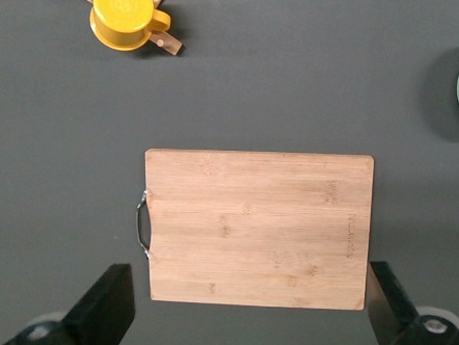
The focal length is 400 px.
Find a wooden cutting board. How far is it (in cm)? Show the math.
Pixel: (254, 228)
Edges: (150, 225), (367, 233)
Size in the image = sqrt((367 - 150)^2 + (233 - 225)^2) = 217 px
Physical size ≈ 32.3 cm
Distance from the camera = focal length * physical size / size in the image = 400 * 32.3 / 217 = 59.5 cm
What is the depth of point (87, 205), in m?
0.614
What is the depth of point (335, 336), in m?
0.631
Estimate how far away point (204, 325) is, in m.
0.638
